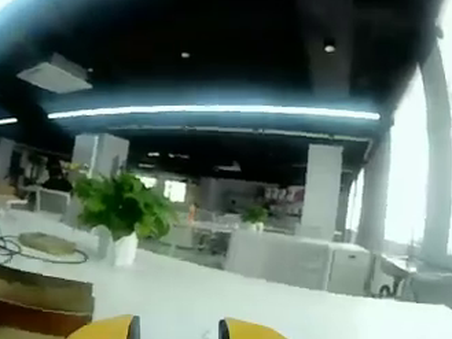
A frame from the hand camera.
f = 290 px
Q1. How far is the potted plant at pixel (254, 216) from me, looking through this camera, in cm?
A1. 384.3 centimetres.

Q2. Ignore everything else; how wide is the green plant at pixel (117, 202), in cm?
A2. 19.9 centimetres.

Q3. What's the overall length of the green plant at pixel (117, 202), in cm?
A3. 29.4 centimetres.

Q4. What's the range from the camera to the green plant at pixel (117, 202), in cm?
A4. 89.2 centimetres.

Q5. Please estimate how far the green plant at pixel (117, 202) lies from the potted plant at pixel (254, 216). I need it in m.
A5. 3.177 metres.

